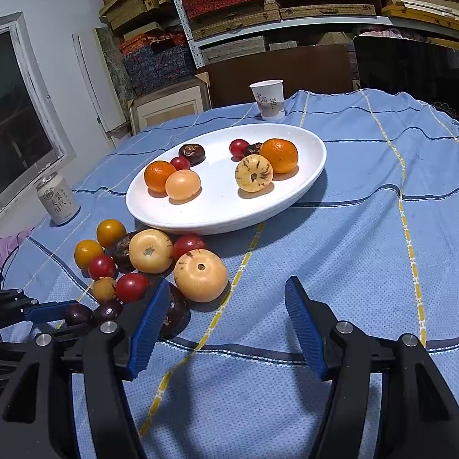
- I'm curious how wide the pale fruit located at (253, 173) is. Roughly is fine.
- 4 cm.
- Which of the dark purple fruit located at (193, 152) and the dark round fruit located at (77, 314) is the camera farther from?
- The dark purple fruit.
